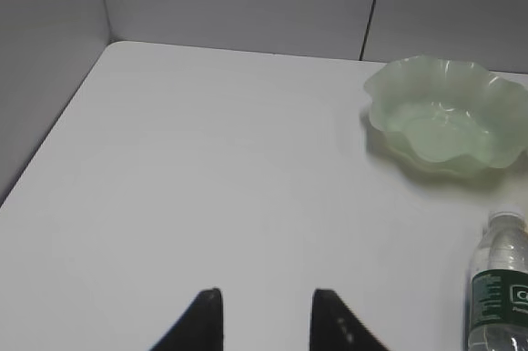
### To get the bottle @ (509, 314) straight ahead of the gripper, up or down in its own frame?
down

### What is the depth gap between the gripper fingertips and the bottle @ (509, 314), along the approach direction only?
0.175 m

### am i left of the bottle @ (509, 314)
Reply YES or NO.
YES

